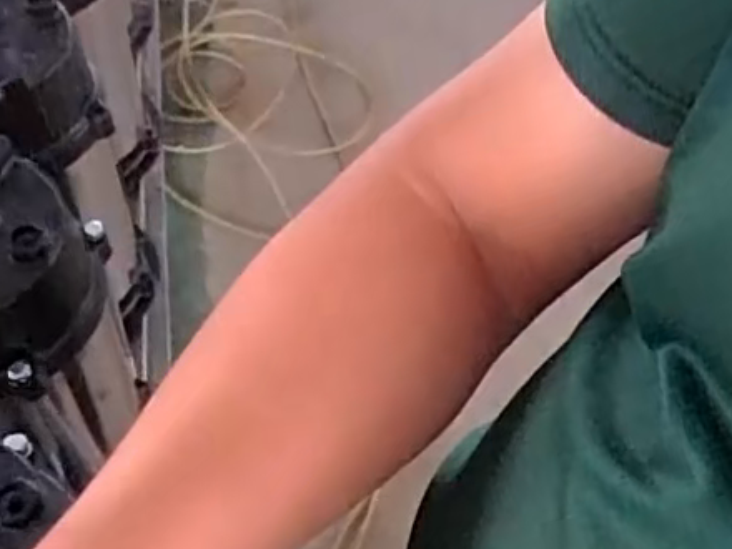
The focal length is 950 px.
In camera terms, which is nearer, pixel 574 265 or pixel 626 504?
pixel 626 504

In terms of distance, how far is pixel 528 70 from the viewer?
1.092 ft

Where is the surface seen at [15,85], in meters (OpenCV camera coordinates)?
(-0.199, -0.107, 0.536)

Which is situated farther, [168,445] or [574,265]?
[574,265]

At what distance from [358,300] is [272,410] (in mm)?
52

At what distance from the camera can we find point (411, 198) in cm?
36.4

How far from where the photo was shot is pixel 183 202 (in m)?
1.868

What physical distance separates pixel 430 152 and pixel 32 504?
0.227 meters

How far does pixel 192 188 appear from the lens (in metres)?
1.880

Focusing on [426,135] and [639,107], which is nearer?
[639,107]

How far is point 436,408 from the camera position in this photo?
37.8cm

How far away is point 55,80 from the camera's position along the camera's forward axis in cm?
55.4

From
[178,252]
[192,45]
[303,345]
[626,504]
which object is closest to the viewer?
[626,504]

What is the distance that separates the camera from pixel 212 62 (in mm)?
2079

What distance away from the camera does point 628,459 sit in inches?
11.06

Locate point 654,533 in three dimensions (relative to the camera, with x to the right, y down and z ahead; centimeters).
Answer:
(8.0, 7.2, 26.0)

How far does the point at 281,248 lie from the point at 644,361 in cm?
14.4

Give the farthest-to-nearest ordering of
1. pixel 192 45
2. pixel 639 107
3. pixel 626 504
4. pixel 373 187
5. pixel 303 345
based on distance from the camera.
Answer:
1. pixel 192 45
2. pixel 373 187
3. pixel 303 345
4. pixel 639 107
5. pixel 626 504

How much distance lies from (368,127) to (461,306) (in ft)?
5.673

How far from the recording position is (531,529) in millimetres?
300

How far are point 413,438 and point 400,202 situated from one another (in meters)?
0.094

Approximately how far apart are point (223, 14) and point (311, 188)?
0.493m

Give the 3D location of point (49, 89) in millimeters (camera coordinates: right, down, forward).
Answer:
(-185, -108, 552)
